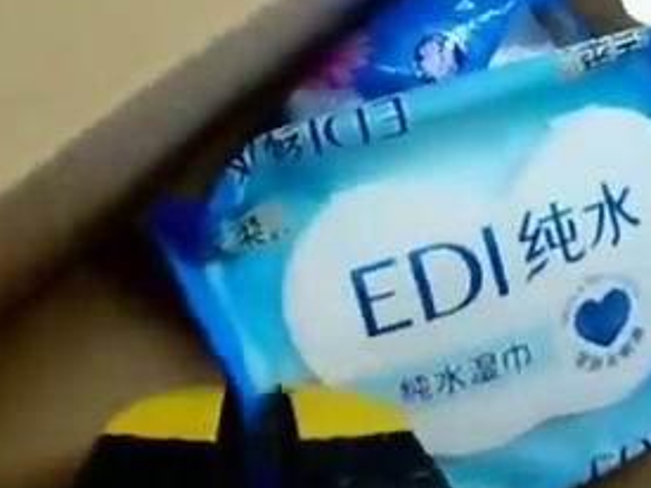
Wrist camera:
Q1. Distance from pixel (571, 311) to pixel (450, 20)?
(a) 8 inches
(b) 4 inches
A1. b

Q2. Quick sanity check: pixel (595, 245) more than 9 inches out from the camera?
(a) No
(b) Yes
A2. a

Q3. What's the depth of pixel (460, 387) in this frame? Roughly is fine.
A3. 4 inches

Q4. Give me the range from the camera to pixel (519, 76).
(a) 4 inches
(b) 9 inches
A4. a

Q5. Let me know the depth of pixel (218, 401).
(a) 4 inches
(b) 8 inches
A5. a

Q6. Between pixel (595, 245) and pixel (218, 401), what's the distance?
(a) 4 inches
(b) 7 inches
A6. a

